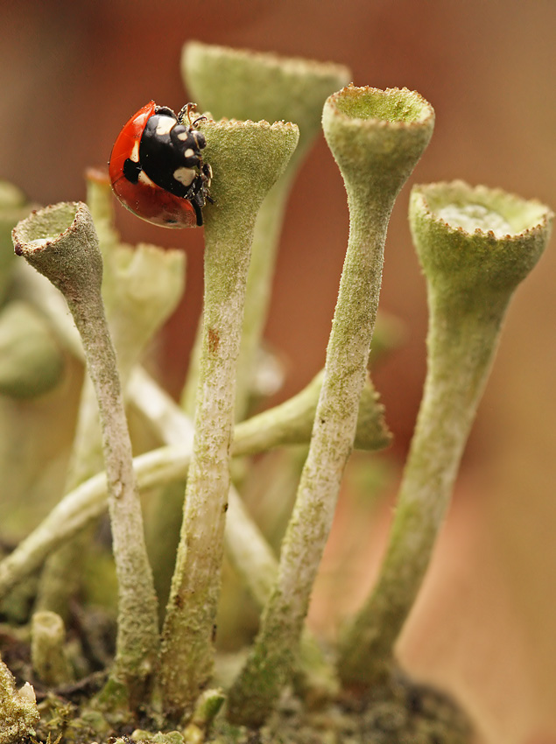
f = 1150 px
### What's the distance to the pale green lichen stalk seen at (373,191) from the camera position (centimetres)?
4.6 cm

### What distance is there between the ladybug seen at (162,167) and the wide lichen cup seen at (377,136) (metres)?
0.010 m

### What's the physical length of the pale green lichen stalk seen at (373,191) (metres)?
0.027 m

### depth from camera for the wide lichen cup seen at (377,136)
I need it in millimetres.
44 mm

